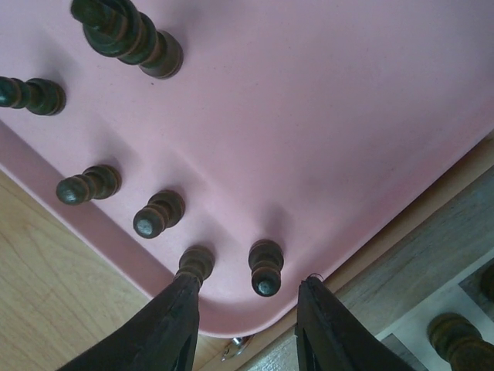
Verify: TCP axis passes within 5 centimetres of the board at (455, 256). No.
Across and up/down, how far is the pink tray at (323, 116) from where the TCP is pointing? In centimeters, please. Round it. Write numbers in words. Three centimetres right; four centimetres up.
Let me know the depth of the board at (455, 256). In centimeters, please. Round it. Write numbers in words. Eleven centimetres.
